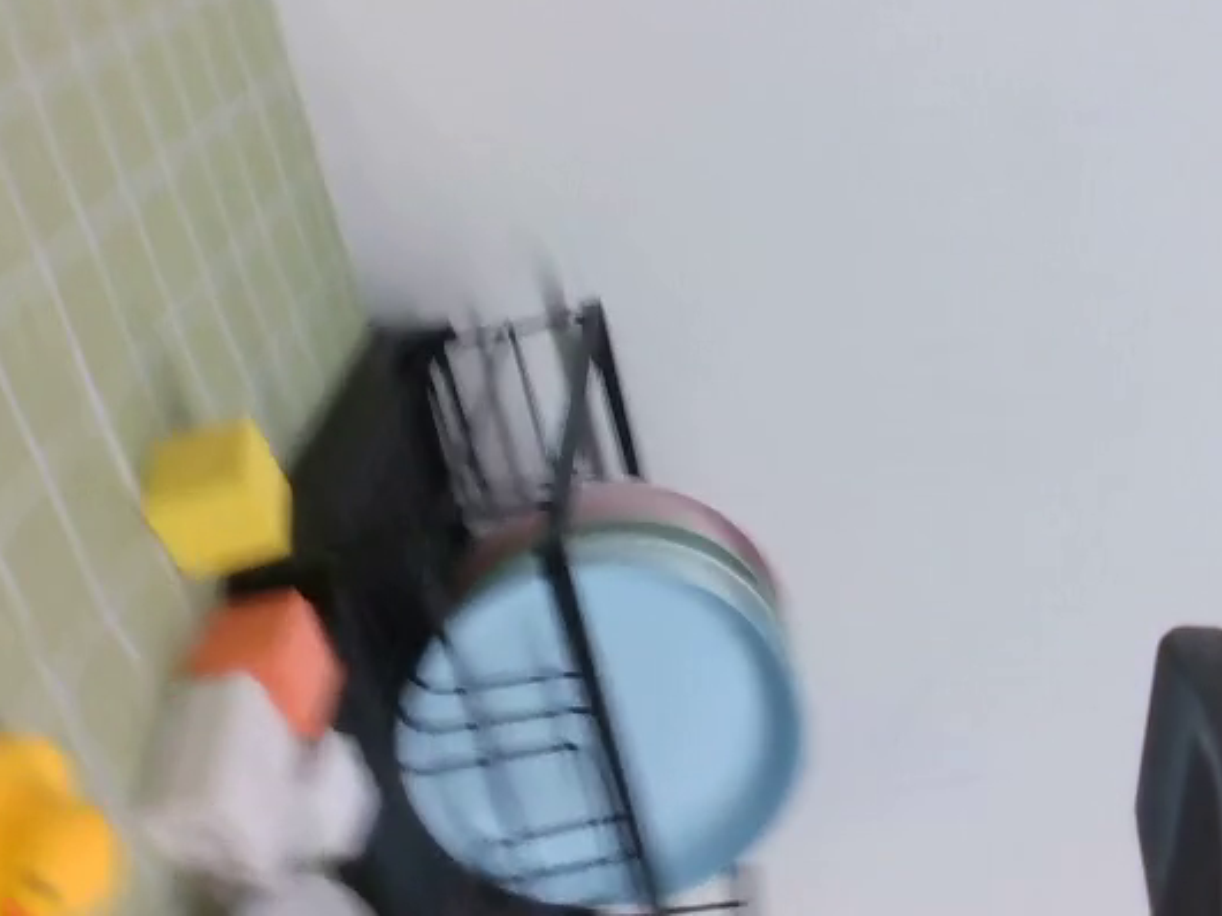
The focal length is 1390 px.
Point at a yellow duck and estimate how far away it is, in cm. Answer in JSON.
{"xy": [51, 841], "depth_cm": 33.0}
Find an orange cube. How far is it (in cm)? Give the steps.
Location: (265, 638)
Edge pixels: (211, 614), (339, 687)
Apparent size = sqrt((339 - 211)^2 + (687 - 614)^2) = 147 px
Physical size: about 5.3 cm
Depth = focal length * physical size / apparent size = 1390 * 5.3 / 147 = 50.1 cm
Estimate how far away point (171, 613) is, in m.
0.483
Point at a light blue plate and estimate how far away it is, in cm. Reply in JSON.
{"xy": [686, 634], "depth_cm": 65.6}
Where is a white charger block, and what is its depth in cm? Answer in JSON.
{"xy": [226, 765], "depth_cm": 44.8}
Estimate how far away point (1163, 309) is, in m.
0.803
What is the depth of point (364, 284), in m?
0.789
